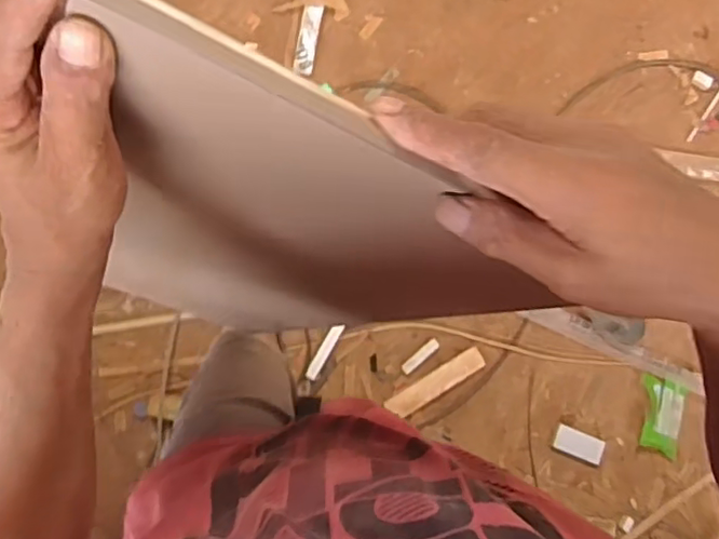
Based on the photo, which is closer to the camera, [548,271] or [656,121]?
[548,271]

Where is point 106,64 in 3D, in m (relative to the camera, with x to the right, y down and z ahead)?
(-0.086, -0.070, 0.229)

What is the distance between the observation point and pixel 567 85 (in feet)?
4.91

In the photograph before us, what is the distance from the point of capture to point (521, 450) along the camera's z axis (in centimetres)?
137.5

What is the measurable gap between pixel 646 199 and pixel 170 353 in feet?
3.93

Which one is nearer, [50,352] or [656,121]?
[50,352]

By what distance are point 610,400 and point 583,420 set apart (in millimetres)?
78

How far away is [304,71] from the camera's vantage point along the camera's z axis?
1433 millimetres

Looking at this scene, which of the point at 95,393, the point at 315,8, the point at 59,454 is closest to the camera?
the point at 59,454

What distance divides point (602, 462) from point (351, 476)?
3.825 ft

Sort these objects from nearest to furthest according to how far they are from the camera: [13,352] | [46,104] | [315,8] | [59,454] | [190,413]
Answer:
1. [46,104]
2. [13,352]
3. [59,454]
4. [190,413]
5. [315,8]

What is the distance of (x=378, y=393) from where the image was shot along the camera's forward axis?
53.99 inches

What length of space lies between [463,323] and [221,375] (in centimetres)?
75.2

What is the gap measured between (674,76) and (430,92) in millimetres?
566

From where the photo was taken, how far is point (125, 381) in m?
1.30

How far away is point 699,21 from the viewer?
1.57m

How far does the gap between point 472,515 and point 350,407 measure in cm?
28.9

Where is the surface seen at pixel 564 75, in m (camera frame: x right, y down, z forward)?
(0.459, -0.435, 1.499)

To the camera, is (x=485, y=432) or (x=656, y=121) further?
(x=656, y=121)

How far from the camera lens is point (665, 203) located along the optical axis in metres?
0.24

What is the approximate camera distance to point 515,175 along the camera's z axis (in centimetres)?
23.8

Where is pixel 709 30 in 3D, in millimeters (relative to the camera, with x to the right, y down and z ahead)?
(821, -558, 1567)

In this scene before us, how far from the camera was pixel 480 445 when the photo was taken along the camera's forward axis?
1373mm
